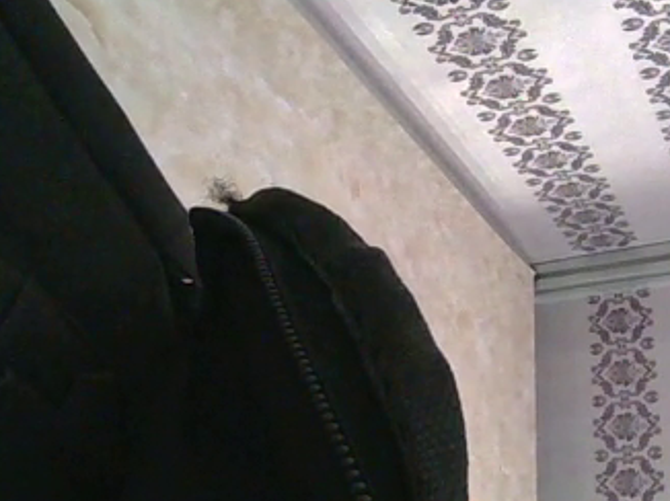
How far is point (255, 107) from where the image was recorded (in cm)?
46.2

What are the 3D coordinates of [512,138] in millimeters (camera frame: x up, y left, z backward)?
(96, -154, -700)

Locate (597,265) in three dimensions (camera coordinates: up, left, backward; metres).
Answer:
(-0.017, -0.295, -0.893)

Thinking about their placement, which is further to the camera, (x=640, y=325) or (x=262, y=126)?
(x=640, y=325)

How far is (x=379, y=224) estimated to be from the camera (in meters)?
0.568

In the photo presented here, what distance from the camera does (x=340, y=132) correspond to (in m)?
0.542

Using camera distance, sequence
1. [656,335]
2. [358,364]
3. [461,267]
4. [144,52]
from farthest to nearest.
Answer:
1. [656,335]
2. [461,267]
3. [144,52]
4. [358,364]

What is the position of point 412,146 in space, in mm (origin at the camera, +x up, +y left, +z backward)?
(80, -61, -637)

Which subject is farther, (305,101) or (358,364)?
(305,101)

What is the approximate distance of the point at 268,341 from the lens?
106 millimetres

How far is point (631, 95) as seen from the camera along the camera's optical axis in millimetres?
635

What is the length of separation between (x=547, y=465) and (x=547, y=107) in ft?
1.338

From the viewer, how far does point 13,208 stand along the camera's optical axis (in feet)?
0.747

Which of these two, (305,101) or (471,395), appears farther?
(471,395)

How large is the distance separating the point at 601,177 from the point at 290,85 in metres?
0.373

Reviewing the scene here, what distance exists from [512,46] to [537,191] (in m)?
0.217

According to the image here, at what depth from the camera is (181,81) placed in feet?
1.347

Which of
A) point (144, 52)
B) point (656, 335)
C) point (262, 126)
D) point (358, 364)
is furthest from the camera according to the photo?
point (656, 335)

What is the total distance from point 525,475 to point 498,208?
26.3 centimetres

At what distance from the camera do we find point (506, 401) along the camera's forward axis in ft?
2.387

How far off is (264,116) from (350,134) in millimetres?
100

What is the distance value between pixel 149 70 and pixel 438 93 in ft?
1.030

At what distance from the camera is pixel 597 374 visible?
0.868 meters
